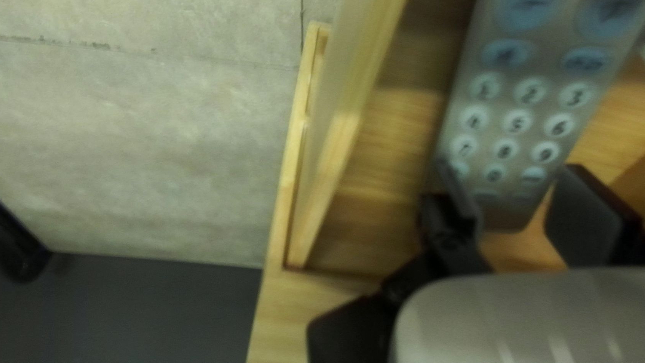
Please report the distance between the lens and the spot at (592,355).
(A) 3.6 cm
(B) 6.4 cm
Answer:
(B)
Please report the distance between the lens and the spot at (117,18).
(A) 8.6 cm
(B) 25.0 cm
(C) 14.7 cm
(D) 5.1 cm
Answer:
(B)
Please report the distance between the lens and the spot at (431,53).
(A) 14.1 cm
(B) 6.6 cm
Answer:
(A)
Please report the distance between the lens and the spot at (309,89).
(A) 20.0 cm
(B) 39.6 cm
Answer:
(A)
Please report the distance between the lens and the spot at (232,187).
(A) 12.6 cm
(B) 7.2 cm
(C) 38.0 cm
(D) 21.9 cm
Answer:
(C)
